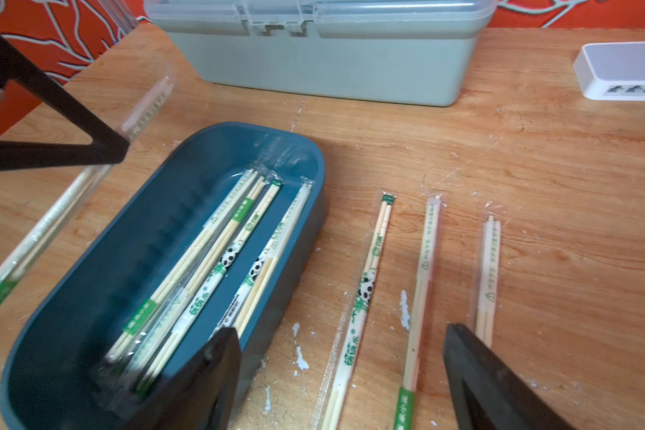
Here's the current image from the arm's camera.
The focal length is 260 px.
Input: The storage box at (361, 29): offset from the fingertips, in the hand frame (m)?
Output: Right 0.017 metres, up 0.104 metres and forward 0.243 metres
Input: What advance is still needed to bring the fingertips level with the shallow dark blue plastic tray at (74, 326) (m)?
Output: 0.079 metres
Input: I need to center on the shallow dark blue plastic tray. Shift left or right?
Output: Left
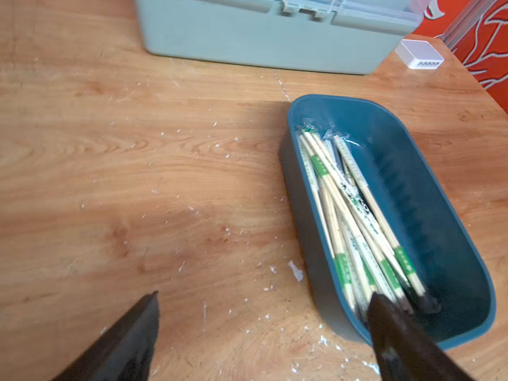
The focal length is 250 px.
Input: The blue storage box at (302, 10): offset from the fingertips, in the hand frame (m)?
Output: Right 0.053 metres, up 0.111 metres and forward 0.299 metres
Input: What advance is still needed to bring the fingertips level with the shallow dark blue plastic tray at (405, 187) (m)?
Output: 0.199 metres
Input: I need to center on the shallow dark blue plastic tray. Shift left or right?
Output: Right
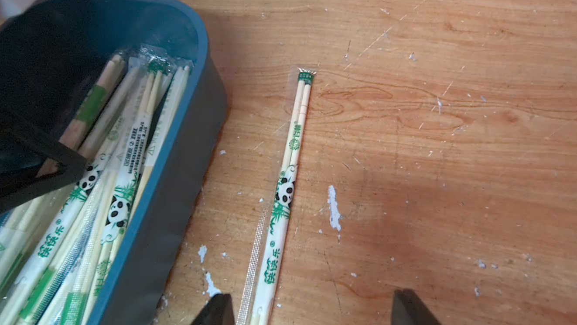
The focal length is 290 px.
Input: The blue storage box at (43, 57): offset from the fingertips, in the hand frame (m)?
Output: Left 0.211 metres, up 0.039 metres and forward 0.165 metres
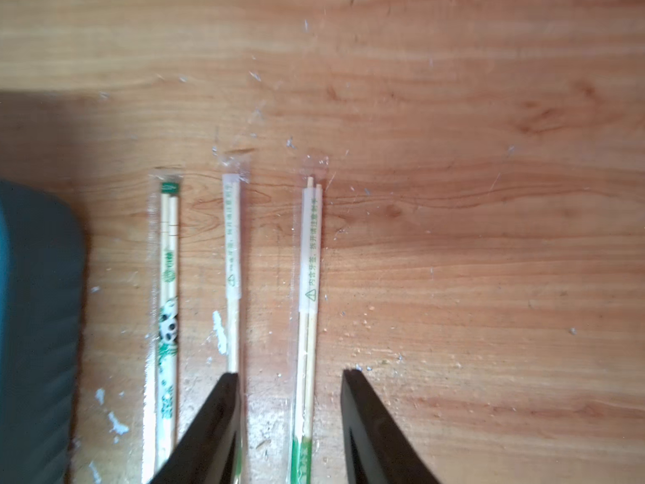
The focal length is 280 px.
Input: The shallow dark blue plastic tray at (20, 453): offset from the fingertips, in the hand frame (m)?
Output: Left 0.140 metres, down 0.075 metres and forward 0.017 metres
